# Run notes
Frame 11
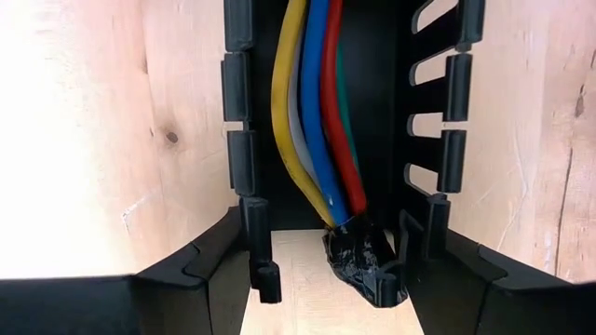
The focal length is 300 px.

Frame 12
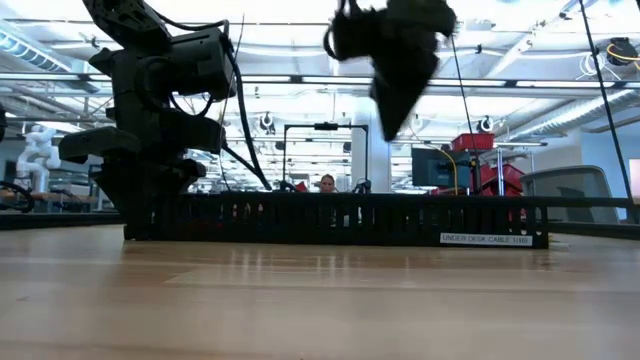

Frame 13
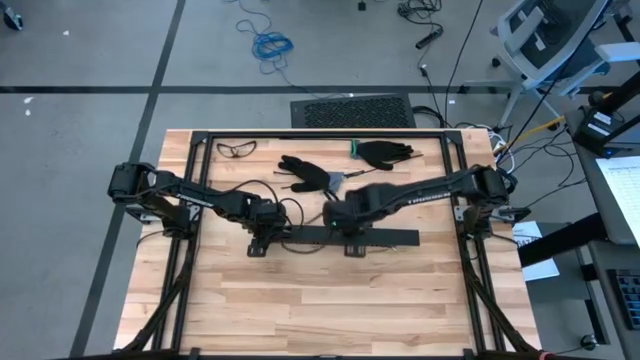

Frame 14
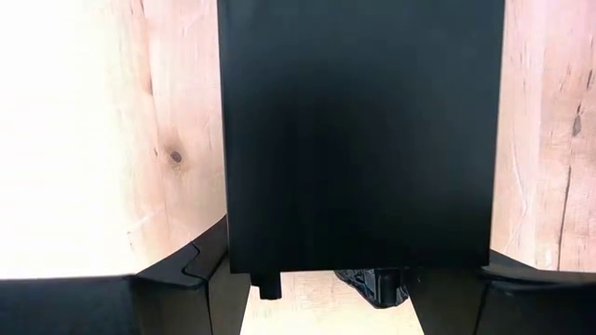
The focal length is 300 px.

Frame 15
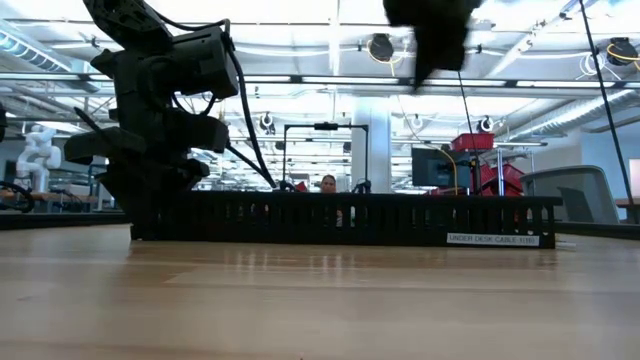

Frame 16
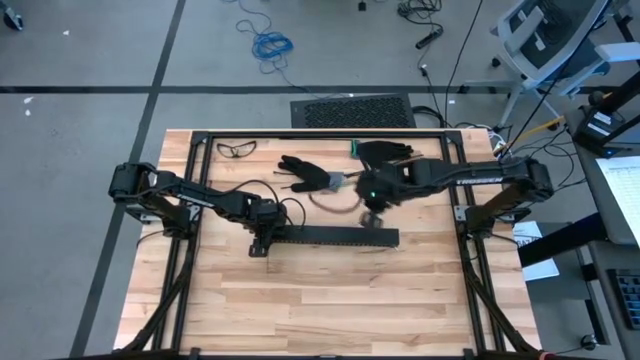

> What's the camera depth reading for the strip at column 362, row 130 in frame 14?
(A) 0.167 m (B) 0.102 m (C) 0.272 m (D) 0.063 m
D
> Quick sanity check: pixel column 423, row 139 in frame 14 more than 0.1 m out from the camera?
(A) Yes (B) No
B
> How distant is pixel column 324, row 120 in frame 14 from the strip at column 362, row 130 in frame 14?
0.008 m
